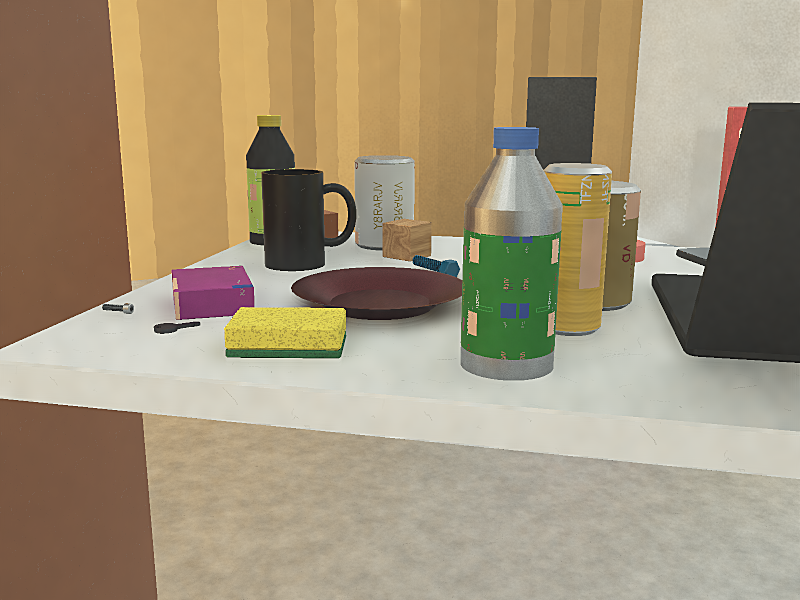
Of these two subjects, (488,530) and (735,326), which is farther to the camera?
(488,530)

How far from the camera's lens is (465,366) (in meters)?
0.565

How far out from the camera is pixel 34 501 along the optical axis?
1.025 metres

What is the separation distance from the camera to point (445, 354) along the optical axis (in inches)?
23.59

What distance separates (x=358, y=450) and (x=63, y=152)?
136.9cm

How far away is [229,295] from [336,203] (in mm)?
3918

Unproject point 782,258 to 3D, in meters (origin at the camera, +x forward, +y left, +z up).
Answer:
(0.513, -0.245, 0.027)

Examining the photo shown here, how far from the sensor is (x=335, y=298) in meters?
0.741

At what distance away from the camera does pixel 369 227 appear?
0.975m

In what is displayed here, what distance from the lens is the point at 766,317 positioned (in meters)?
0.556

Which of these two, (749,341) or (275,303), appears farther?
(275,303)

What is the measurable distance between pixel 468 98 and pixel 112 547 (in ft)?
13.121

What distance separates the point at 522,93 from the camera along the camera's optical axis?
16.229ft

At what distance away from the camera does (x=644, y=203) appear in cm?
538.0

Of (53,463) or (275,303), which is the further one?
(53,463)

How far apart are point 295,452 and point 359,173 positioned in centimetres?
138.6

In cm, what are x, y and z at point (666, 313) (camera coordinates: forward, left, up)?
(69.9, -23.2, -1.2)
